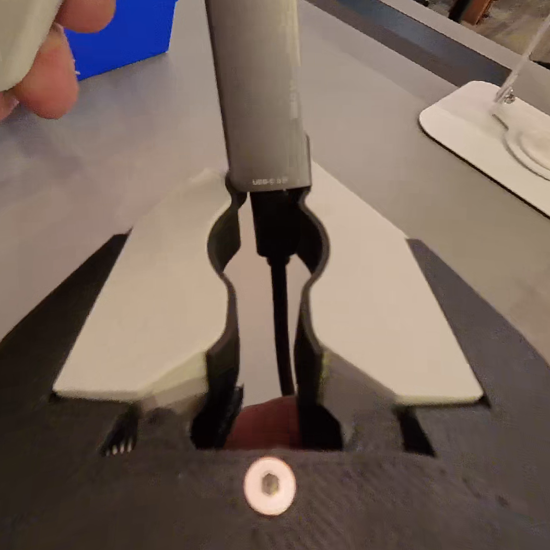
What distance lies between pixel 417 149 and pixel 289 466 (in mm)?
364

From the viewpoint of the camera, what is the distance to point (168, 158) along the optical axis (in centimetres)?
29.8

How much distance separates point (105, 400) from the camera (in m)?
0.067

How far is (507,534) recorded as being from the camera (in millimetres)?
53

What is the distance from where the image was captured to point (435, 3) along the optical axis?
242.3 centimetres

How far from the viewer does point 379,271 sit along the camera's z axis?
0.087 metres

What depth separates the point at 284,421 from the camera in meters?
0.213

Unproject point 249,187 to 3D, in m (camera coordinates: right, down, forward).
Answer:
(-0.007, -0.024, 0.107)

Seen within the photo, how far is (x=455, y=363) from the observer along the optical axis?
2.87 inches

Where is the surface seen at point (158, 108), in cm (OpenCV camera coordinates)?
(-9.6, -13.8, 32.4)

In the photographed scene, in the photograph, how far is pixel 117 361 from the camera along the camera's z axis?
0.071 metres

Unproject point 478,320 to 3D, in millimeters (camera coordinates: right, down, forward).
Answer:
(37, 7, 79)

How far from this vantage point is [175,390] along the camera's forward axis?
0.230 ft

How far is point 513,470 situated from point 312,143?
1.024 ft
